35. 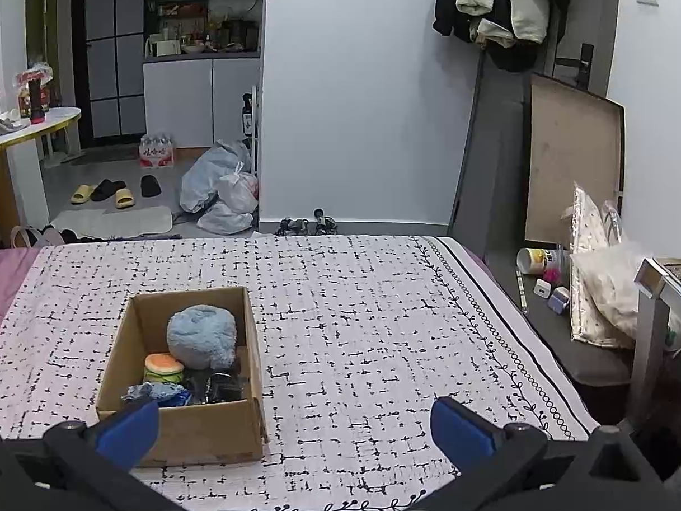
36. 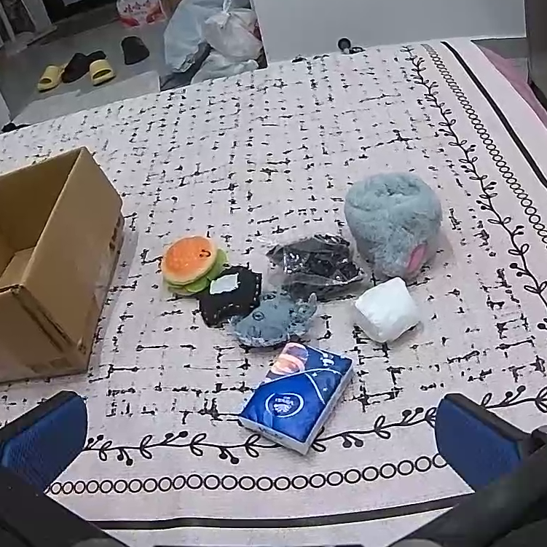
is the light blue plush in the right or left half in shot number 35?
Left
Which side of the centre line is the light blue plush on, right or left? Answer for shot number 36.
Right
